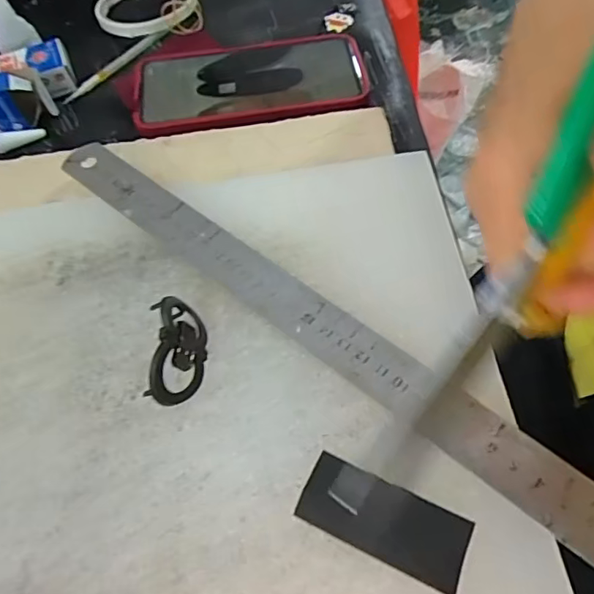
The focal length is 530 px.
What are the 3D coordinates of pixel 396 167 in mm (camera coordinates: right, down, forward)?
(53, -70, 285)

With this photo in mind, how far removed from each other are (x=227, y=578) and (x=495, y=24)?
202.3 centimetres

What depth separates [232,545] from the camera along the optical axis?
0.636 ft

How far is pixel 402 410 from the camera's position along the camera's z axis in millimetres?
212

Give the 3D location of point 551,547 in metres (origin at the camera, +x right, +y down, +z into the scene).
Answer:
(0.088, 0.087, 0.183)

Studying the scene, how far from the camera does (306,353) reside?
0.755ft

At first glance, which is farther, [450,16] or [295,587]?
[450,16]

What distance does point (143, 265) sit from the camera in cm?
26.4

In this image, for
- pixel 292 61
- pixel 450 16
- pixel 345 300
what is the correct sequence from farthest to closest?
pixel 450 16
pixel 292 61
pixel 345 300

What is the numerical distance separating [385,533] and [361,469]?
2.4cm

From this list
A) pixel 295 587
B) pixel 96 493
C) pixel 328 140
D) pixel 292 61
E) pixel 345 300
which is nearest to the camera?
pixel 295 587

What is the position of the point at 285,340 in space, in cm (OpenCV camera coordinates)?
(-0.5, 1.9, 23.5)

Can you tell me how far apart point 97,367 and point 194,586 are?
10.1 cm

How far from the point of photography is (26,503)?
0.681 feet

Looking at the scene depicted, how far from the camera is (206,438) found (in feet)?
0.706

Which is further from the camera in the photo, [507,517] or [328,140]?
[328,140]

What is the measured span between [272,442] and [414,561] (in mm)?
67

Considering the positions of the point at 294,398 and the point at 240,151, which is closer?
the point at 294,398

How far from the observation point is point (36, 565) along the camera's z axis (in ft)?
0.641

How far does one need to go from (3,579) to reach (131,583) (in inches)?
1.91

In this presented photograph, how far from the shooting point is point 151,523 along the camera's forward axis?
0.200 m

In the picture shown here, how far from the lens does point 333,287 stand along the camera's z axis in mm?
249

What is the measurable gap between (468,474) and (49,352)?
0.187 m
